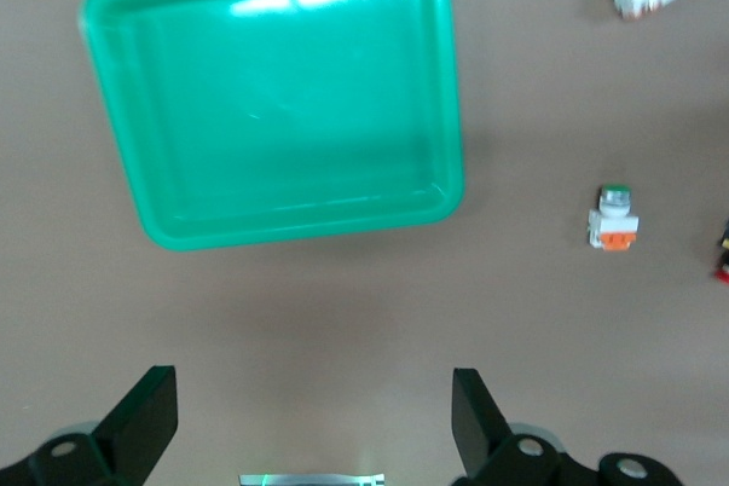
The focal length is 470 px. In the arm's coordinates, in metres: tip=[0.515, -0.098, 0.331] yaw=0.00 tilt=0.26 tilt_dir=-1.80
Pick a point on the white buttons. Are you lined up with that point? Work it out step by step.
White buttons: pixel (615, 221)
Spot straight below the gripper: (354, 152)
Error right in the picture ≈ 0.263 m
Error up in the picture ≈ -0.070 m
Picture right, in the arm's axes = (cos(yaw), sin(yaw)) = (cos(0.00), sin(0.00)) = (1.000, 0.000)
Picture up, in the arm's axes = (-sin(yaw), cos(yaw)) = (0.000, 1.000)
Move = error right * picture right + error up * picture up = 0.263 * (1.000, 0.000) + (-0.070) * (0.000, 1.000) = (0.263, -0.070) m
New position = tip + move = (0.515, -0.098) + (0.263, -0.070) = (0.778, -0.168) m
Length of the move = sqrt(0.263^2 + (-0.070)^2) = 0.272 m
Lined up (within 0.02 m)? 0.272 >= 0.02, so no
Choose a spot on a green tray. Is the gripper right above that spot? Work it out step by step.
Green tray: pixel (115, 123)
Spot straight below the gripper: (354, 152)
Error right in the picture ≈ -0.231 m
Error up in the picture ≈ 0.038 m
Picture right, in the arm's axes = (cos(yaw), sin(yaw)) = (cos(0.00), sin(0.00)) = (1.000, 0.000)
Picture up, in the arm's axes = (-sin(yaw), cos(yaw)) = (0.000, 1.000)
Move = error right * picture right + error up * picture up = -0.231 * (1.000, 0.000) + 0.038 * (0.000, 1.000) = (-0.231, 0.038) m
New position = tip + move = (0.515, -0.098) + (-0.231, 0.038) = (0.284, -0.060) m
Length of the move = sqrt((-0.231)^2 + 0.038^2) = 0.234 m
Lined up (within 0.02 m)? 0.234 >= 0.02, so no
